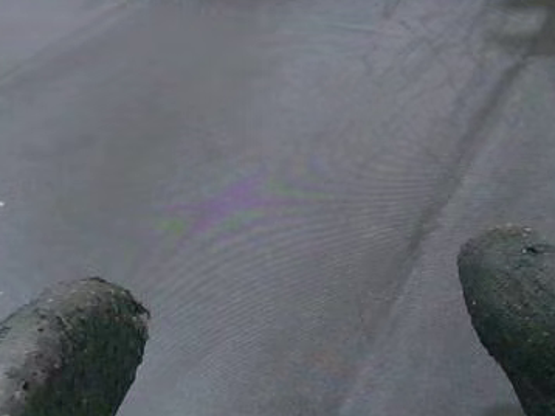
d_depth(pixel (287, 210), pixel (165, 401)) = 5 centimetres
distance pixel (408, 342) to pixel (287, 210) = 7 centimetres
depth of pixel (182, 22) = 34 centimetres
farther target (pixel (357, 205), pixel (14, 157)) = pixel (14, 157)
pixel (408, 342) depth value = 18 centimetres
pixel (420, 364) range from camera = 17 centimetres
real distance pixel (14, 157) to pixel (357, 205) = 15 centimetres
